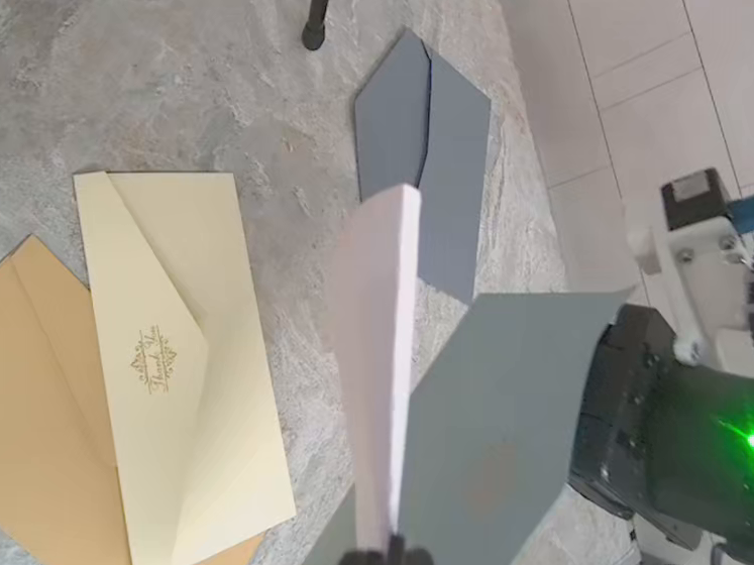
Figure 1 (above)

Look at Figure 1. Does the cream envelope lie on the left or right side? left
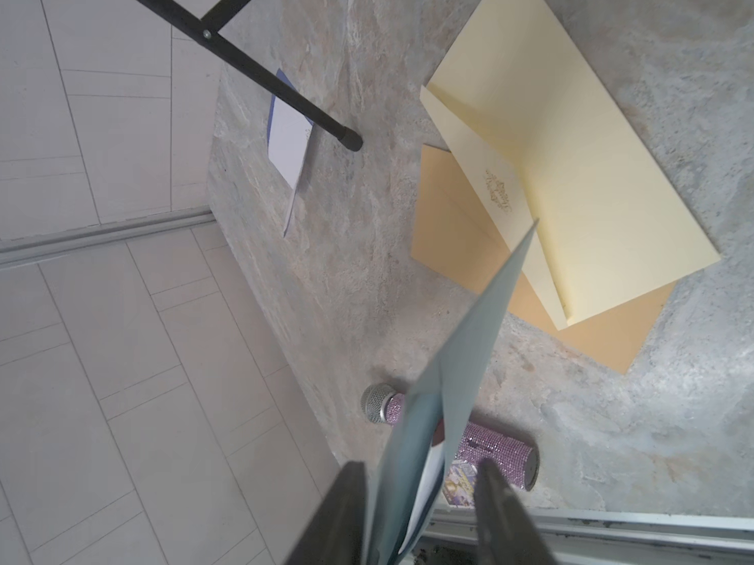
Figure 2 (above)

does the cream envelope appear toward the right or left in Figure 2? right
